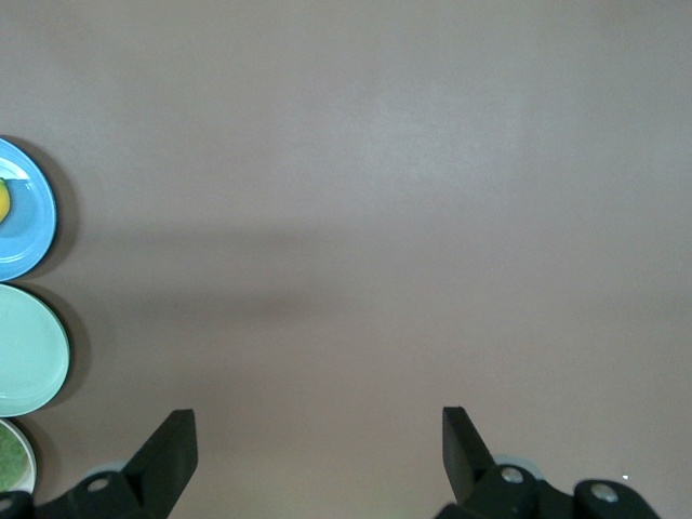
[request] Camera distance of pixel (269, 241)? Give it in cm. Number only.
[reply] 58.1
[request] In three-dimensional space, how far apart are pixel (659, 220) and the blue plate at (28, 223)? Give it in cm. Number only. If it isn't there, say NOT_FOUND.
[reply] 87.0
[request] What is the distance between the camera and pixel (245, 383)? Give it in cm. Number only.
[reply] 61.6
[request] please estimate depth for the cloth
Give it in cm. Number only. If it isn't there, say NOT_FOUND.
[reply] NOT_FOUND
